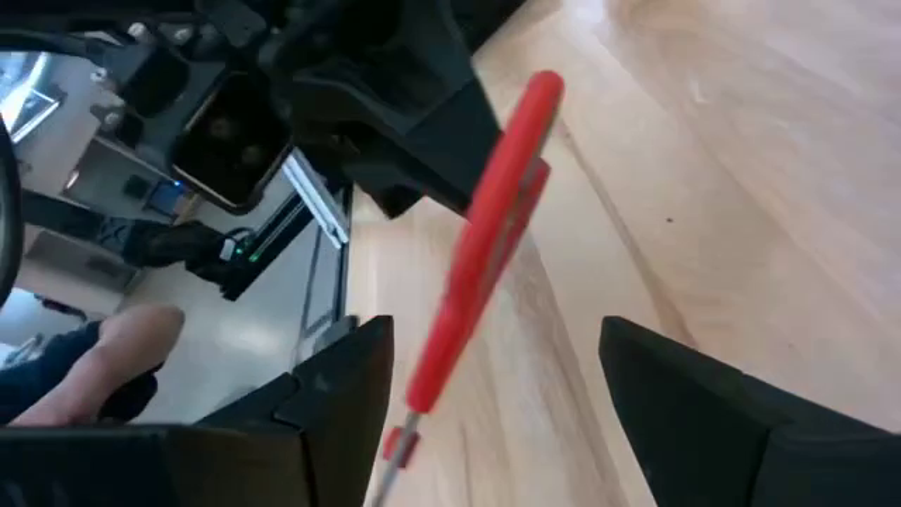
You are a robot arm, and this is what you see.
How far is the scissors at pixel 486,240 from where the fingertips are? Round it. 1 in
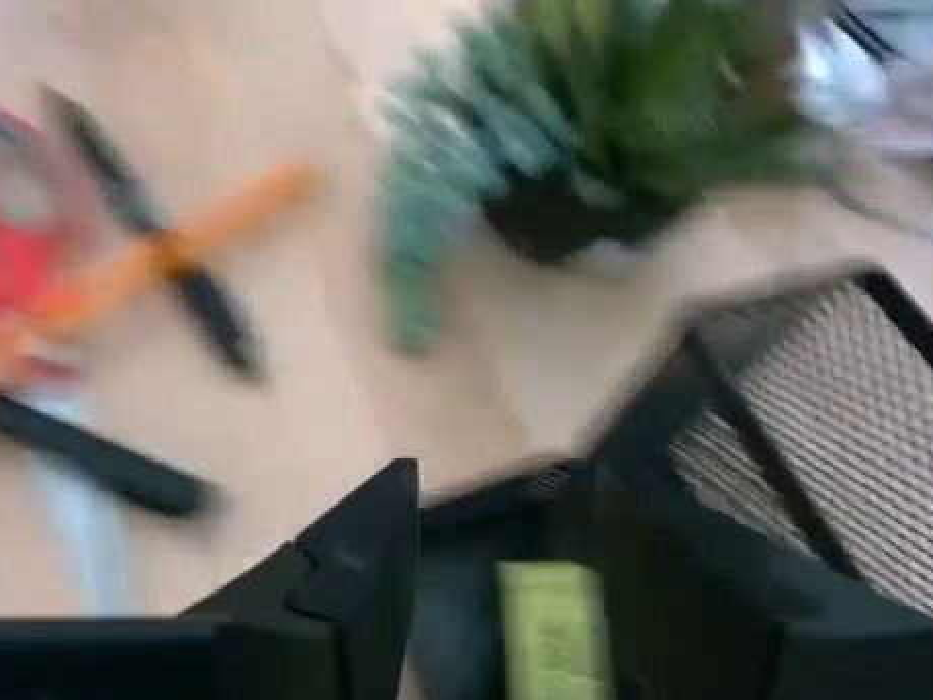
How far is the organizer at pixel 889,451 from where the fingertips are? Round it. 3 in
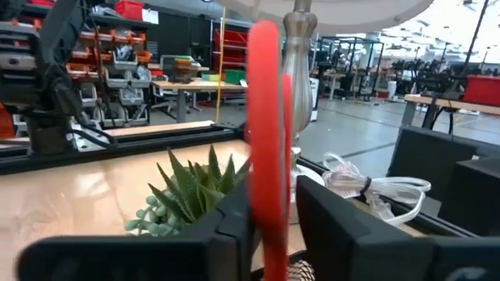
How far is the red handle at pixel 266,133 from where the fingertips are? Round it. 2 in
